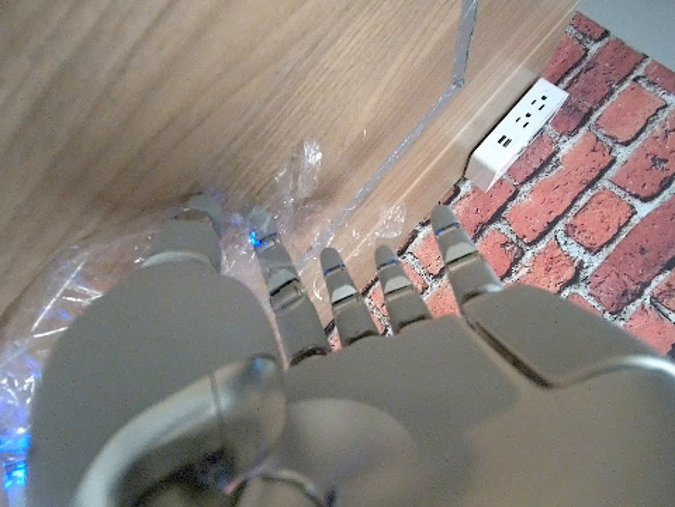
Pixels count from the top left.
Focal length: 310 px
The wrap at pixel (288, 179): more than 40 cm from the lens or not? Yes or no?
No.

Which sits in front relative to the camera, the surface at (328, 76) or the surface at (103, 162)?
surface at (103, 162)

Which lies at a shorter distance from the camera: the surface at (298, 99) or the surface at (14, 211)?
surface at (14, 211)

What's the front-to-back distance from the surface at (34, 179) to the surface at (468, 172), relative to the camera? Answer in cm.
40.6

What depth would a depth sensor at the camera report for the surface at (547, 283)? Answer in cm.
48.2

